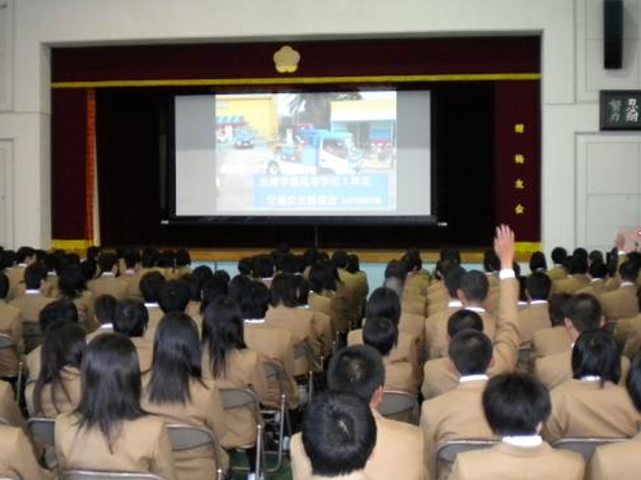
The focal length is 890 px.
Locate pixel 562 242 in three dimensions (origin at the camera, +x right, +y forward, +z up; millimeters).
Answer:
(3001, 10961, -32)

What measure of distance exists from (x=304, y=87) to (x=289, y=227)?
2.48 meters

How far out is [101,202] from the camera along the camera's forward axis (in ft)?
42.1

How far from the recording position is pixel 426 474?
9.71ft

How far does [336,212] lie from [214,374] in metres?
7.84

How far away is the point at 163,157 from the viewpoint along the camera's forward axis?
13.6m

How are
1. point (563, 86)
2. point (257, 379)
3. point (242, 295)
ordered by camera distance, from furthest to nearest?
point (563, 86) → point (242, 295) → point (257, 379)

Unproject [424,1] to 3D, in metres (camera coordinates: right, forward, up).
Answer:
(1.28, 10.93, 2.94)

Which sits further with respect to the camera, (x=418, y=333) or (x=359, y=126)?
(x=359, y=126)

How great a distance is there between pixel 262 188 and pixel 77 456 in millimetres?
9298

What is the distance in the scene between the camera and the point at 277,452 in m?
4.95

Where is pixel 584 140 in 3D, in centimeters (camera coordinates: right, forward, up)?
(323, 1084, 122)

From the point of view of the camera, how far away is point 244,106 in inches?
479

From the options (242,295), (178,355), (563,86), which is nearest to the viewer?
(178,355)

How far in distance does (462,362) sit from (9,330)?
10.7 feet

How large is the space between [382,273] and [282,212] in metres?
1.61

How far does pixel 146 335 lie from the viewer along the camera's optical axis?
486 cm

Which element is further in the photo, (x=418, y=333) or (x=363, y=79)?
(x=363, y=79)

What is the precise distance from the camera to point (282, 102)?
473 inches

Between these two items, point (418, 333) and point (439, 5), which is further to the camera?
point (439, 5)

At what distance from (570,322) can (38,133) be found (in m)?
9.20

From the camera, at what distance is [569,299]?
14.8 ft

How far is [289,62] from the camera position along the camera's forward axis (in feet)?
37.6
